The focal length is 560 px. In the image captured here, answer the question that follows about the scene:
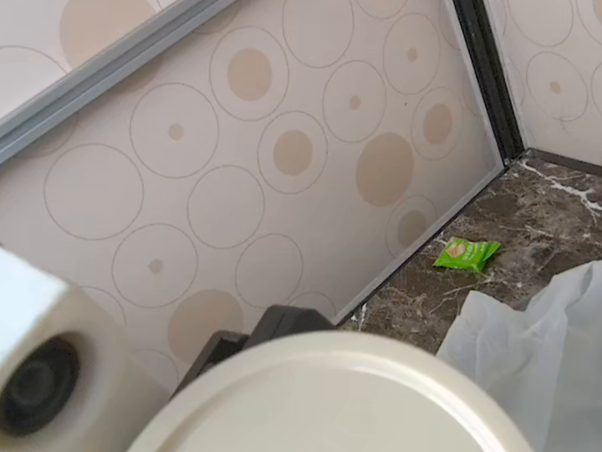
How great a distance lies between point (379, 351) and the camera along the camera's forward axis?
0.10m

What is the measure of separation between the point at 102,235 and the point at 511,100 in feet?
2.07

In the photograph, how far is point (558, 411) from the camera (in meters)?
0.27

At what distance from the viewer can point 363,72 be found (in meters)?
0.78

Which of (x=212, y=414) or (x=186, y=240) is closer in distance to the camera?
(x=212, y=414)

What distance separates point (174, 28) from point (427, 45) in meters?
0.37

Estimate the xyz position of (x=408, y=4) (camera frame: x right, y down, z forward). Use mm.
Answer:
(153, -285, 785)

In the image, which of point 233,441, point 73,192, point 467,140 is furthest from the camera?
point 467,140

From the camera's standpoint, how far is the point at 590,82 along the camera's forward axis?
2.390ft

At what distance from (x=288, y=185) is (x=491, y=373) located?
528 millimetres

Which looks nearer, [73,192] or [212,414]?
[212,414]

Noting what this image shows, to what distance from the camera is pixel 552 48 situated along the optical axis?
0.75 m

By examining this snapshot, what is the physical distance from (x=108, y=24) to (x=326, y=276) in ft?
1.39

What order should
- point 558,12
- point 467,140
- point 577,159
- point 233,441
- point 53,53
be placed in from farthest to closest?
point 467,140, point 577,159, point 558,12, point 53,53, point 233,441

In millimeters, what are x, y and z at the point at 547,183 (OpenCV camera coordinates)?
(360, -56, 791)

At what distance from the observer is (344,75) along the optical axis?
2.526ft

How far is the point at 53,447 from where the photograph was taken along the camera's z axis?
0.354 feet

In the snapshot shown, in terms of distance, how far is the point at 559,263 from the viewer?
2.207 ft

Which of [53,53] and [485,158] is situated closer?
[53,53]

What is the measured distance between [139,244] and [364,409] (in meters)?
0.64

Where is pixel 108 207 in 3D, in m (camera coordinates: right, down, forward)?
(-0.219, -0.018, 0.673)

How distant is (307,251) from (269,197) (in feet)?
0.33

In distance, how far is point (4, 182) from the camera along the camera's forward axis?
616mm
